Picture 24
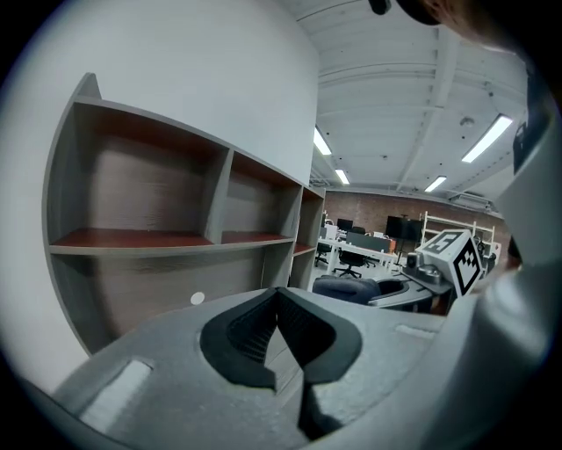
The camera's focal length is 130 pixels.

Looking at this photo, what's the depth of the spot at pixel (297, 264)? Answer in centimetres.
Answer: 77.7
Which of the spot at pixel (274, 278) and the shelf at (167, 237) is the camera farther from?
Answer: spot at pixel (274, 278)
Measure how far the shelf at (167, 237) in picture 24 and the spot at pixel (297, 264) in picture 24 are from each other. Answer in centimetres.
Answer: 68.1
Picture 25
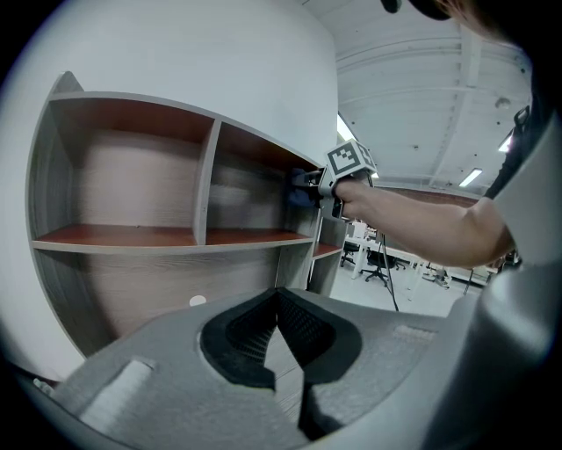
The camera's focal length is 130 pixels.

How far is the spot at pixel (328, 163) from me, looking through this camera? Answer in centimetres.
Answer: 24.2
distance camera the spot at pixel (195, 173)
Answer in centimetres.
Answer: 26.8
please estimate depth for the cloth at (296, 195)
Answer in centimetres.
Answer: 34.5
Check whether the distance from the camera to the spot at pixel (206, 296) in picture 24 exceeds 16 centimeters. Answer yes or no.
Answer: yes
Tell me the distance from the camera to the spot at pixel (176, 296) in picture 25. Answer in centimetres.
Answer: 27.9
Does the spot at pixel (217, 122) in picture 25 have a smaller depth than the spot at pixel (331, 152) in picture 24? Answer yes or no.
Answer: yes
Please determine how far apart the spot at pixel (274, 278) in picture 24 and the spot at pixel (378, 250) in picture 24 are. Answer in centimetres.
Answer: 241.5
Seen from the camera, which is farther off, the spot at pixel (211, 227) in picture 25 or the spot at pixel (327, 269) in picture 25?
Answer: spot at pixel (327, 269) in picture 25
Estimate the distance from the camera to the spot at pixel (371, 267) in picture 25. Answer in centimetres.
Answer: 277.5
